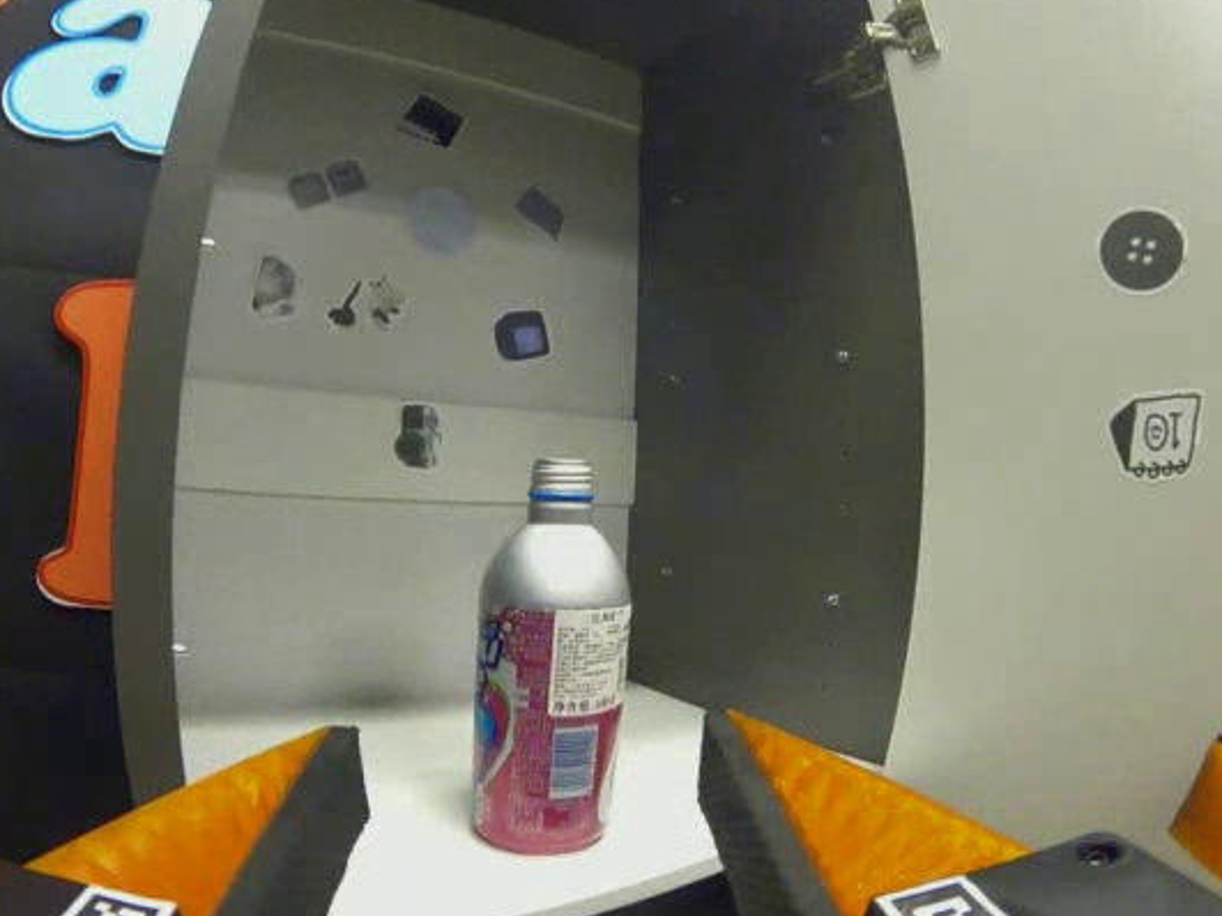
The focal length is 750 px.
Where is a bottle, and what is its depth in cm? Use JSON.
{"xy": [553, 663], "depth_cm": 28.1}
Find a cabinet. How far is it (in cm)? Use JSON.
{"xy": [251, 323], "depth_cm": 46.5}
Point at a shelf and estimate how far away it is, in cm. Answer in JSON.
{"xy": [436, 875], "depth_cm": 24.9}
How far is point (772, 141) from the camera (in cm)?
49.0
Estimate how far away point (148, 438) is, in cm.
16.4
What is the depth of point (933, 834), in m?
0.088
